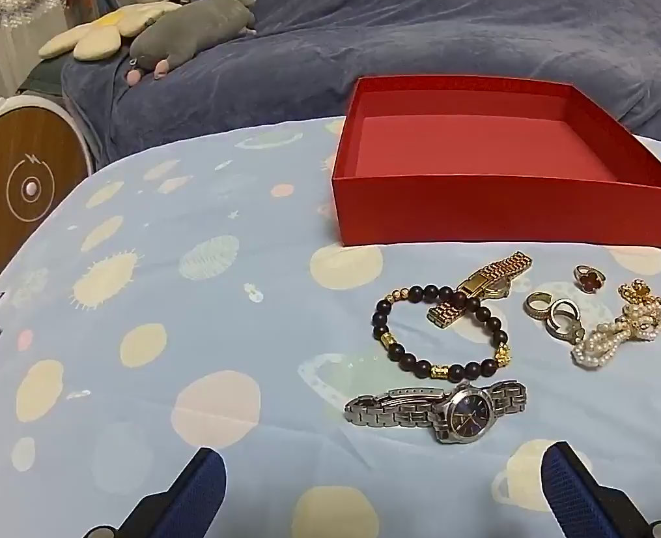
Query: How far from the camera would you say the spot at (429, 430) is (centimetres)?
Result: Approximately 15.8 centimetres.
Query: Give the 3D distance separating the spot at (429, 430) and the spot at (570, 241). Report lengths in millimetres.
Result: The distance is about 165 millimetres.
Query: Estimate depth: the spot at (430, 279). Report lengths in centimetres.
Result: 22.7 centimetres or so.
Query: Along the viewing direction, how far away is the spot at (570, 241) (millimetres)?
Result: Approximately 233 millimetres.
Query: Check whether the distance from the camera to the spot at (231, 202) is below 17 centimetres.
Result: No.
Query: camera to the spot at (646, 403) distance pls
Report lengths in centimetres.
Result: Its depth is about 14.1 centimetres.
